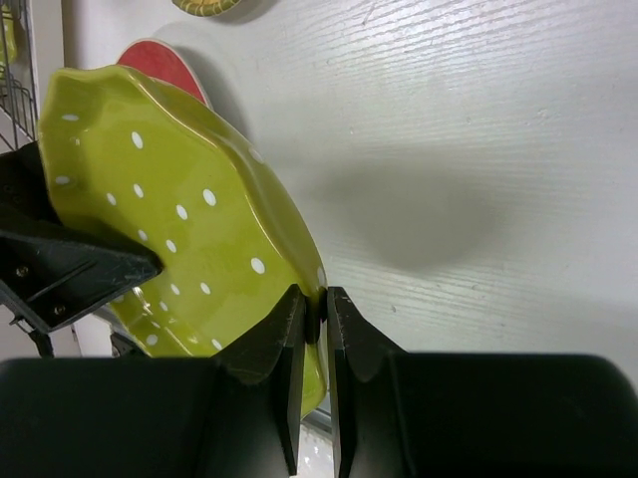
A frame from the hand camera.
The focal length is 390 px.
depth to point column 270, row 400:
60 mm
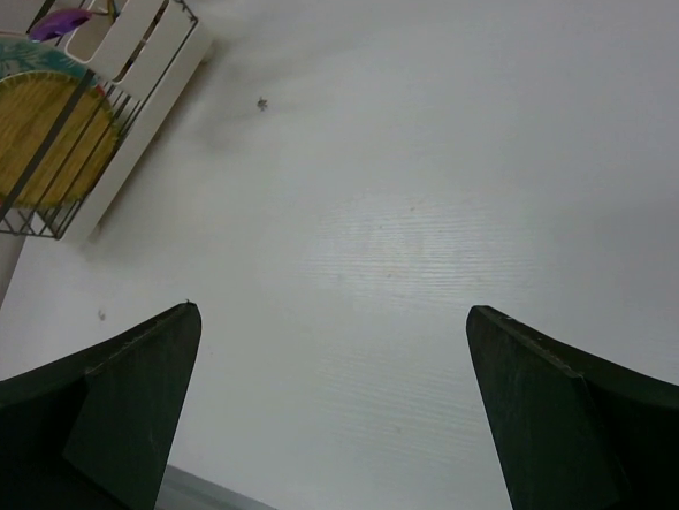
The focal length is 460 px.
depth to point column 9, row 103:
499 mm
